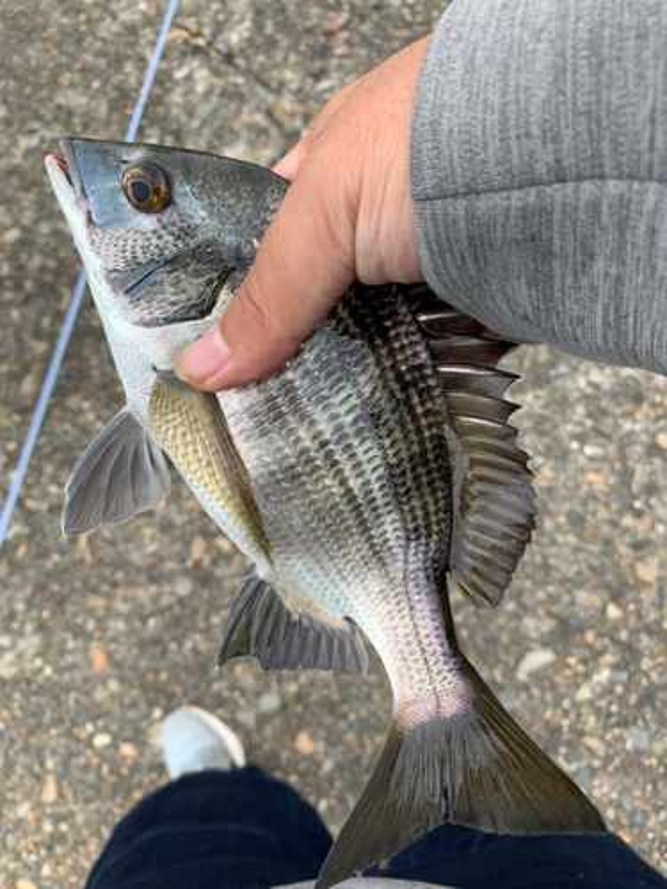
Query: What does the white sneaker measure across? No need to be exact.
Result: 10cm or so.
Query: What is the depth value of the white sneaker? No need to be exact.
Result: I'd estimate 96cm.
